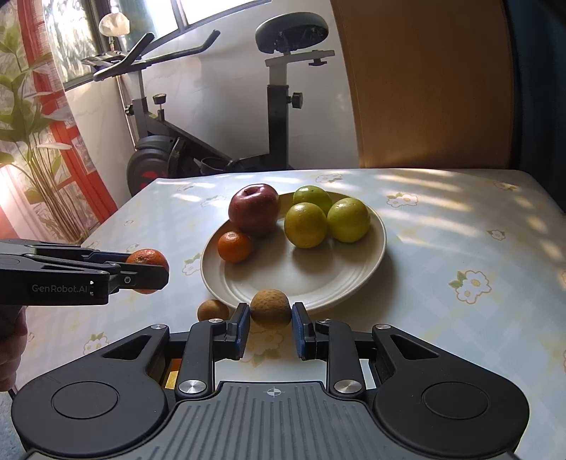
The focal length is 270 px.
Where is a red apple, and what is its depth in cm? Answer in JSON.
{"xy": [254, 208], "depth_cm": 29.1}
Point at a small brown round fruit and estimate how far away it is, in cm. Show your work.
Location: (270, 309)
Edge pixels: (270, 289), (270, 328)
Apparent span = 328 - 289 = 39 px
Real span ≈ 2.2 cm
Distance from the camera = focal length * real span / apparent span = 270 * 2.2 / 39 = 15.2 cm
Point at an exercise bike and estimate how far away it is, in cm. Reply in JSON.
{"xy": [166, 150], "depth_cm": 95.2}
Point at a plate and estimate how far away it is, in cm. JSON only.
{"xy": [323, 275], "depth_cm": 25.5}
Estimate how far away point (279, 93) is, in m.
0.700
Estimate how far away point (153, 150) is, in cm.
96.9
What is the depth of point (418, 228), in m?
0.276
